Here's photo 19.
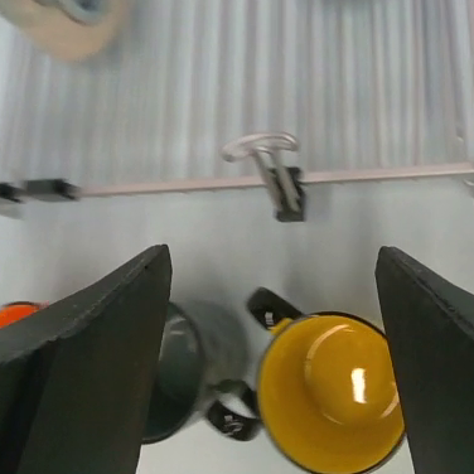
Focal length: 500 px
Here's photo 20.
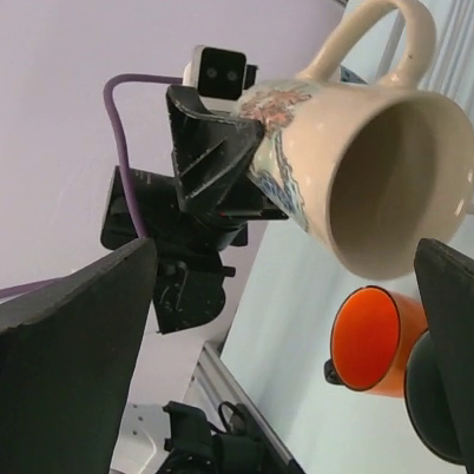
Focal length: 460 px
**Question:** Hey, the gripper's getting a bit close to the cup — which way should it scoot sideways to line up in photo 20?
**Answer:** right

